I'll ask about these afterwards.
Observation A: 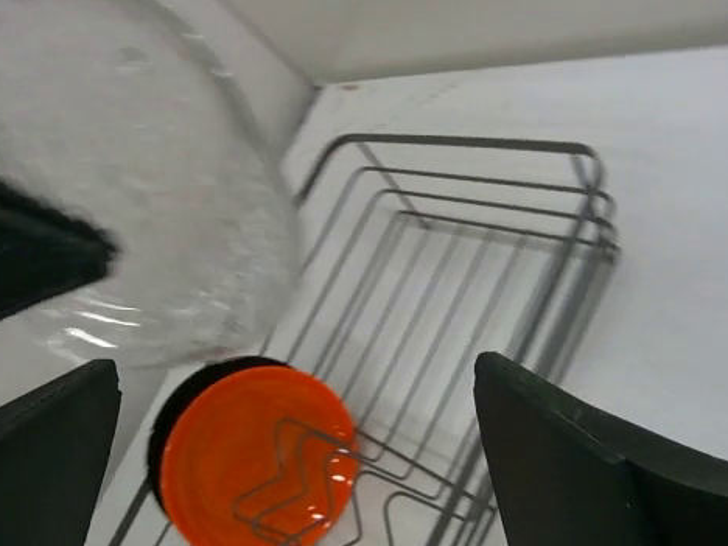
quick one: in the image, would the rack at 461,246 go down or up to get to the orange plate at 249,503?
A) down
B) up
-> A) down
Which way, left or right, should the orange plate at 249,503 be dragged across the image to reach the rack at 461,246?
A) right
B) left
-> A) right
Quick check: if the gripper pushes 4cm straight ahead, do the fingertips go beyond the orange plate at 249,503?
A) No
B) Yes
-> A) No
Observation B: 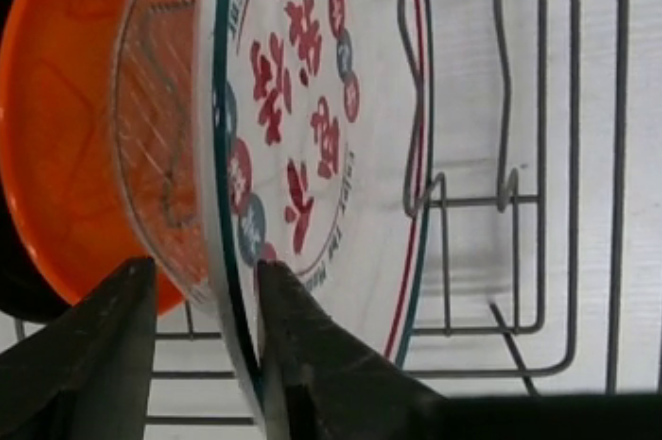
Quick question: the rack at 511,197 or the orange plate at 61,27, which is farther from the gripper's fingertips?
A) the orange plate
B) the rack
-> B) the rack
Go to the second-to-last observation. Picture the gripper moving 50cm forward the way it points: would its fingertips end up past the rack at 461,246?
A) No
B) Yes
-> B) Yes
